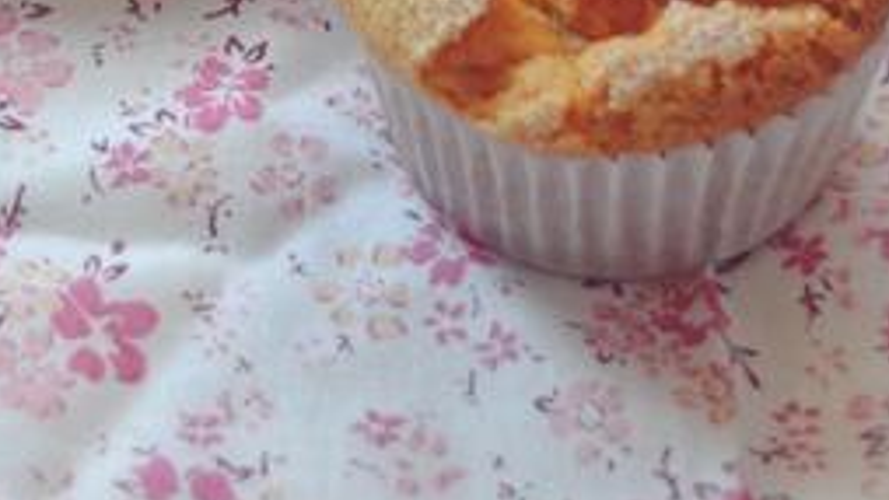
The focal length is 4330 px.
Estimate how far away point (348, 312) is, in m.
0.531
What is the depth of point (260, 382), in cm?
52.4
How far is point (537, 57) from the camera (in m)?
0.514
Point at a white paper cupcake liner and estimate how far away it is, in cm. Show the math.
Position in the image: (631, 187)
Opposite edges: (428, 194), (834, 166)
Size in pixels = sqrt((834 - 428)^2 + (194 - 166)^2) = 407 px
Physical size: about 4.9 cm
Distance from the camera = focal length * physical size / size in pixels = 4330 * 4.9 / 407 = 52.1 cm
